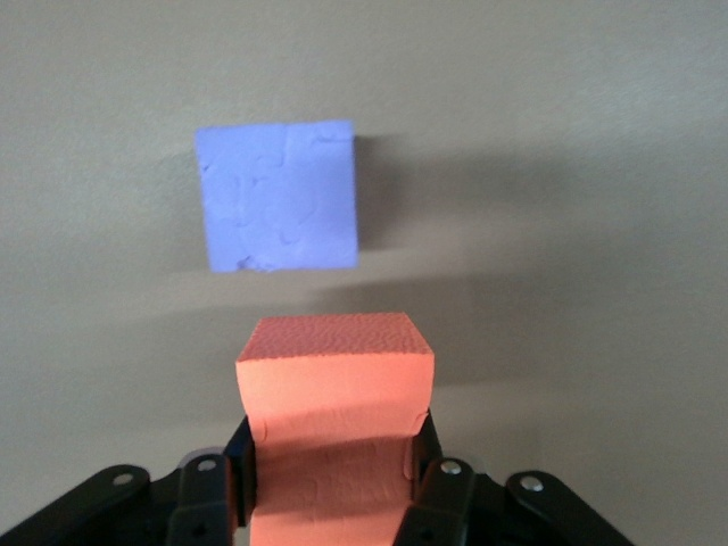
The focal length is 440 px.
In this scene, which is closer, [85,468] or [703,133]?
[703,133]

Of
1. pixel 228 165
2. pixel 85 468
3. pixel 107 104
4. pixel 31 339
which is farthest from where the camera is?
pixel 85 468

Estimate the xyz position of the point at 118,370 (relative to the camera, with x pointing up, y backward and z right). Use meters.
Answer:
(-0.054, -0.255, -0.145)

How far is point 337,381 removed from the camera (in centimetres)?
13.0

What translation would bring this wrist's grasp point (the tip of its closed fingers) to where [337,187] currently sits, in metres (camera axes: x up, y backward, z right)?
(0.099, -0.013, -0.002)

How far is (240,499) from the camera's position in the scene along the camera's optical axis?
12.2 centimetres

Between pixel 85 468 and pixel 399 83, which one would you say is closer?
pixel 399 83

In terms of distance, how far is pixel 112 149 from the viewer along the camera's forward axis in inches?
8.92

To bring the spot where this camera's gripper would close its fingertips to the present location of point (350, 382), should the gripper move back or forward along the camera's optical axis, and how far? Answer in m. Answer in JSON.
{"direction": "back", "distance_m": 0.033}

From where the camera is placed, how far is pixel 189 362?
0.255m

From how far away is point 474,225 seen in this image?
0.240m

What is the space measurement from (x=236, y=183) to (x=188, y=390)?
14.4cm

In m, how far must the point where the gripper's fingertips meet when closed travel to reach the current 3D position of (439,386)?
0.112

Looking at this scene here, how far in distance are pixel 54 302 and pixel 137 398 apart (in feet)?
0.235

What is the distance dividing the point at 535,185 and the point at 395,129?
0.081 m

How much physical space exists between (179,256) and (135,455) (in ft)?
0.427

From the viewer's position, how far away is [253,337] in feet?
0.485

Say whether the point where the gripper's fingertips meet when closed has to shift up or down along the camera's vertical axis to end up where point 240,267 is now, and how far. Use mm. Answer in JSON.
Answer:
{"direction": "up", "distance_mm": 66}

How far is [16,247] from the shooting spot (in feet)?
0.777

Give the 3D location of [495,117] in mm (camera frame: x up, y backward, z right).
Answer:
(83, -228, 66)

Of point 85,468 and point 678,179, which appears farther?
point 85,468

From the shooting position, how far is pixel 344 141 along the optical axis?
173 millimetres

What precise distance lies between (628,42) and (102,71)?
264mm

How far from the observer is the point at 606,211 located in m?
0.240

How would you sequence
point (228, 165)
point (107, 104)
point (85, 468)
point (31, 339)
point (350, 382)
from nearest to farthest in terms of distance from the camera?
point (350, 382), point (228, 165), point (107, 104), point (31, 339), point (85, 468)

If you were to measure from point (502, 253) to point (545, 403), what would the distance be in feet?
0.323

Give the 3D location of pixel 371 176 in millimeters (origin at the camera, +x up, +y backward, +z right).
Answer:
(53, -233, 2)
